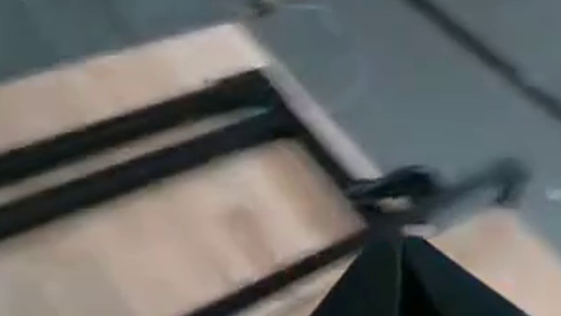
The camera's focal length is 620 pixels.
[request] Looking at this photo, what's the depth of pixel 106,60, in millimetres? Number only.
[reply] 585
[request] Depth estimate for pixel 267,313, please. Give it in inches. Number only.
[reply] 16.7
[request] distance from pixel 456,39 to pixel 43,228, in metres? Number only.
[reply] 1.704
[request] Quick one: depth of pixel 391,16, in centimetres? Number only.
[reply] 200.0
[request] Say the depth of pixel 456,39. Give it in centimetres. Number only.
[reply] 194.3
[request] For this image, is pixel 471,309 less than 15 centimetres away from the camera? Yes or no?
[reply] yes
